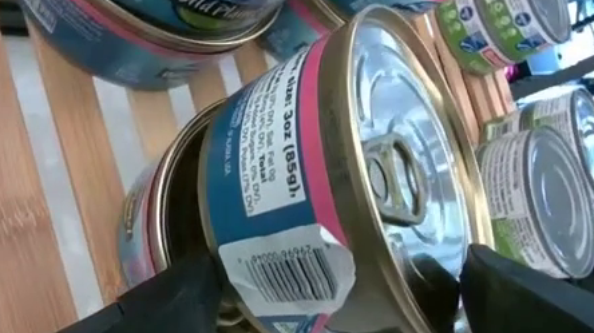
how far away is the point at 245,36 from the point at 325,209
[A] 0.8 in
[B] 3.2 in
[C] 1.6 in
=> B
how far apart the point at 534,332 and the point at 86,177
[A] 5.3 in
[B] 10.2 in
=> A
For this photo, is the point at 106,10 or the point at 519,308 closer to the camera?
[A] the point at 519,308
[B] the point at 106,10
=> A
How far off is the point at 106,10 from the point at 549,213?
[A] 12.9 in
[B] 9.2 in
[C] 18.1 in
[D] 6.5 in
=> B
